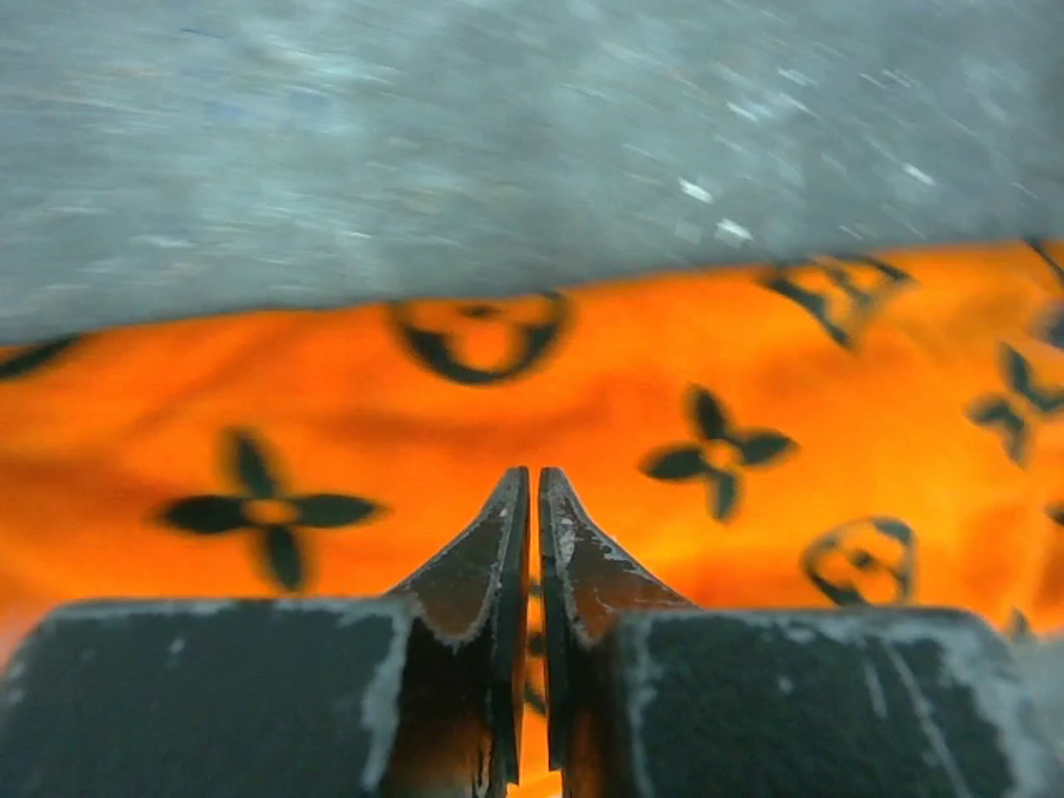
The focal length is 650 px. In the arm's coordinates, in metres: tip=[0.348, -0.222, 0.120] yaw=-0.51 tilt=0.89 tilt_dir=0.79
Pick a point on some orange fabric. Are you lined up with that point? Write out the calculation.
Orange fabric: pixel (825, 431)
Spot straight below the gripper: (469, 450)
Offset right in the image ≈ 0.146 m
Offset up in the image ≈ 0.001 m
Image right, in the arm's axes = (cos(yaw), sin(yaw)) = (cos(-0.51), sin(-0.51)) = (0.873, -0.488)
Image up, in the arm's axes = (-sin(yaw), cos(yaw)) = (0.488, 0.873)
Move = offset right × image right + offset up × image up = 0.146 × (0.873, -0.488) + 0.001 × (0.488, 0.873) = (0.128, -0.070) m
New position = tip + move = (0.348, -0.222) + (0.128, -0.070) = (0.476, -0.292) m
Distance to move = √(0.128² + (-0.070)²) = 0.146 m
Lined up (within 0.02 m)? 0.146 ≥ 0.02, so no
